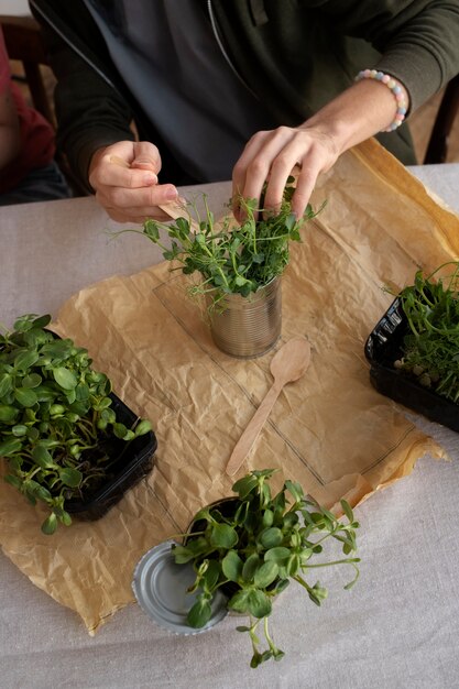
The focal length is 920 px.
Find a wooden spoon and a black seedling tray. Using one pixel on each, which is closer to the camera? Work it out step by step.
Wooden spoon: pixel (282, 375), depth ~ 89.5 cm
Black seedling tray: pixel (119, 469), depth ~ 80.4 cm
Depths: 80.4 < 89.5
Closer to the camera: black seedling tray
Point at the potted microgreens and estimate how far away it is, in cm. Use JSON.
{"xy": [236, 268], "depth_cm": 79.5}
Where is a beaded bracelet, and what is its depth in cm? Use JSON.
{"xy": [393, 89], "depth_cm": 94.5}
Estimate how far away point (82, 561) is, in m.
0.806
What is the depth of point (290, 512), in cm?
70.7
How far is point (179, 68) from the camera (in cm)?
110.6
